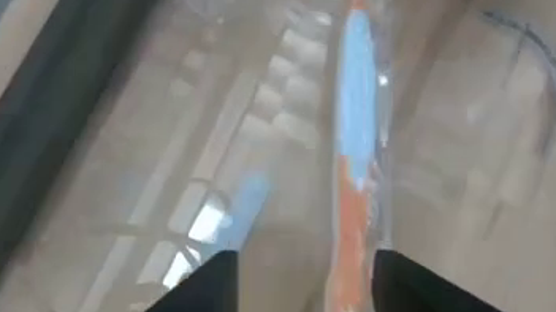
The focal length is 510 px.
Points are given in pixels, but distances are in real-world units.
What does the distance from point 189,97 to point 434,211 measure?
0.301 feet

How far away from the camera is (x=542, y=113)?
0.597ft

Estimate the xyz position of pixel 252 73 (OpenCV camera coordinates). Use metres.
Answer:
(-0.009, -0.028, 0.179)

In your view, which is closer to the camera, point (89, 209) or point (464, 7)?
point (89, 209)

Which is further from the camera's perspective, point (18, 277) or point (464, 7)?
point (464, 7)

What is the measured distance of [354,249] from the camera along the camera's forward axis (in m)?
0.16

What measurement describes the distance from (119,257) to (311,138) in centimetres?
7.5

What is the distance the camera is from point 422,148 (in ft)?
0.58

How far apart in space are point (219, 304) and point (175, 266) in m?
0.09

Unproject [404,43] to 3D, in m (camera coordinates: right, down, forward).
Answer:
(0.045, -0.040, 0.185)

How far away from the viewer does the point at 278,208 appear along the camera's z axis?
0.559 ft

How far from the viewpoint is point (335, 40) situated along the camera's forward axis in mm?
183

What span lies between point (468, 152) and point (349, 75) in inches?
1.97

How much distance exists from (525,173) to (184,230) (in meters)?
0.12

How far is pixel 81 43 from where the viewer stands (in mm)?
170

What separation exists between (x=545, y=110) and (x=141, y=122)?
0.14 metres

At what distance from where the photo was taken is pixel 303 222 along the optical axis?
170 mm

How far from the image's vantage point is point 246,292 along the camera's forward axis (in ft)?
0.54

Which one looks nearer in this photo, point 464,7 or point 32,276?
point 32,276

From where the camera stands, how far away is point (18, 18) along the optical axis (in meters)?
0.17

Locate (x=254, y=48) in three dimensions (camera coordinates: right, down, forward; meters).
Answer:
(-0.008, -0.038, 0.181)
